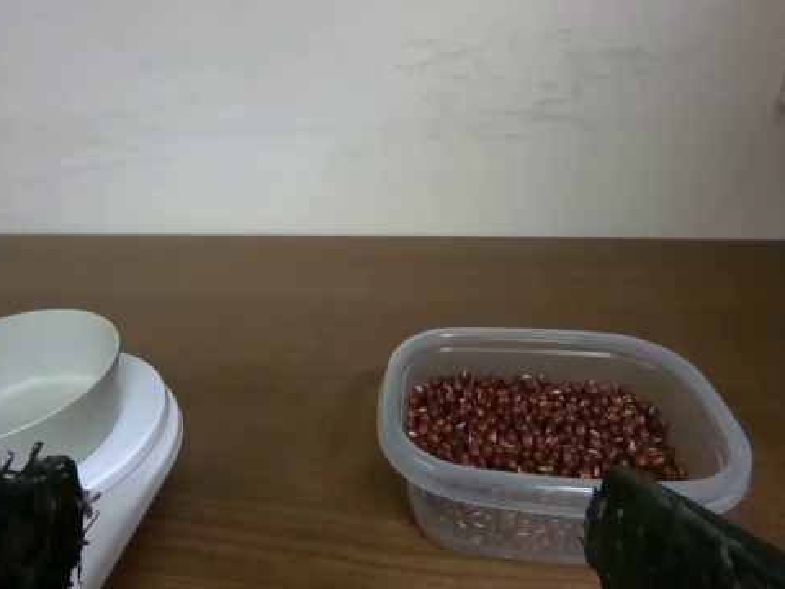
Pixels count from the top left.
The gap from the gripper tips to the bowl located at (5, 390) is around 31.7 cm.
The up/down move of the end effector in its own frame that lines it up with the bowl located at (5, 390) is 12.1 cm down.
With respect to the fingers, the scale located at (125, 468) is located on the left.
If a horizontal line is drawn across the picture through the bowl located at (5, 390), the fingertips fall below it.
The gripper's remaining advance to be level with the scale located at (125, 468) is 14.5 cm.
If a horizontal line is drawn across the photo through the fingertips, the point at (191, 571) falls below it.
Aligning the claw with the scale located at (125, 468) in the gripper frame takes 11.8 cm to the left and 13.2 cm down.
